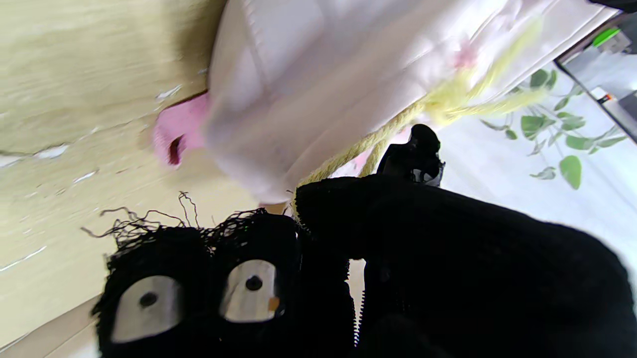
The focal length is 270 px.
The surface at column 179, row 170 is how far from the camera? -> ~24.6 centimeters
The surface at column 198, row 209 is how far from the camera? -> ~34.7 centimeters
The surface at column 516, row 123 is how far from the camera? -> ~84.9 centimeters
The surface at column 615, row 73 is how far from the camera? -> ~216.7 centimeters
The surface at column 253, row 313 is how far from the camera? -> ~7.0 centimeters
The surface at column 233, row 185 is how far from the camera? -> ~34.6 centimeters
